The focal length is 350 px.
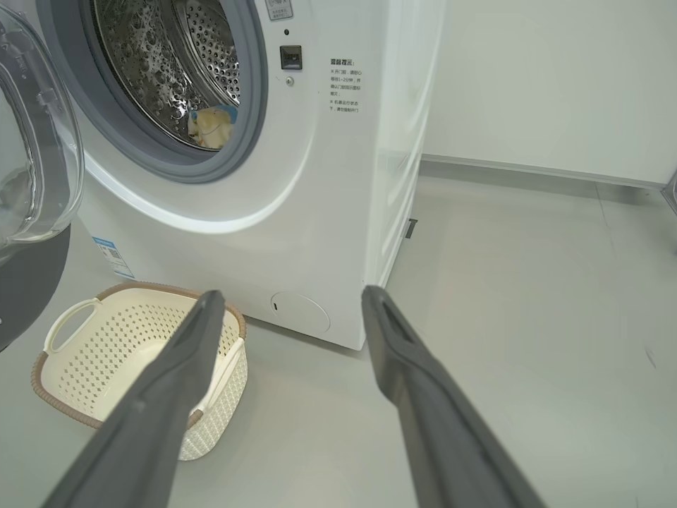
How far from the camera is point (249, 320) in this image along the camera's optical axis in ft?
2.26

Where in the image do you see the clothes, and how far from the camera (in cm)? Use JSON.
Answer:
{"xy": [210, 127], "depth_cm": 57.3}

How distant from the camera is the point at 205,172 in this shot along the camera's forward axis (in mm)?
472

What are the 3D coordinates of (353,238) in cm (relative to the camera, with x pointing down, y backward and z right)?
(-1.9, -43.9, 1.8)

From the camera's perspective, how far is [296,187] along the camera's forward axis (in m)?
0.41

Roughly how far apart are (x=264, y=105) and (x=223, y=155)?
9.8 cm

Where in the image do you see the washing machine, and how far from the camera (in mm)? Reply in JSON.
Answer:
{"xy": [330, 212], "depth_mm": 423}

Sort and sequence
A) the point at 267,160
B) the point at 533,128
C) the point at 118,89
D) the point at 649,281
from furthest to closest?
the point at 533,128 > the point at 649,281 > the point at 118,89 > the point at 267,160

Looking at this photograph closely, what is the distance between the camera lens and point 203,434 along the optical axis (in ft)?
1.38

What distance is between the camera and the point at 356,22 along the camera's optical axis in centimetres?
28.5

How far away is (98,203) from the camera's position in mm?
582

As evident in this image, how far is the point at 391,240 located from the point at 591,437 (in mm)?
408

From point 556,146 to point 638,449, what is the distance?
674mm

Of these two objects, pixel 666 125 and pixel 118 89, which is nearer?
pixel 118 89

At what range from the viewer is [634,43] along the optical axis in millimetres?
749

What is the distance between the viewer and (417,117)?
1.832ft

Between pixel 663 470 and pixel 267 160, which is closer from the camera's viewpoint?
pixel 267 160

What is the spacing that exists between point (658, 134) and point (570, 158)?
17.1 cm

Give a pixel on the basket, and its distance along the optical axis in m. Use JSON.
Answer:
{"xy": [125, 339], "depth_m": 0.595}

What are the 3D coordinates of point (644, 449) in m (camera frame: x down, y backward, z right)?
(0.277, -0.528, 0.433)
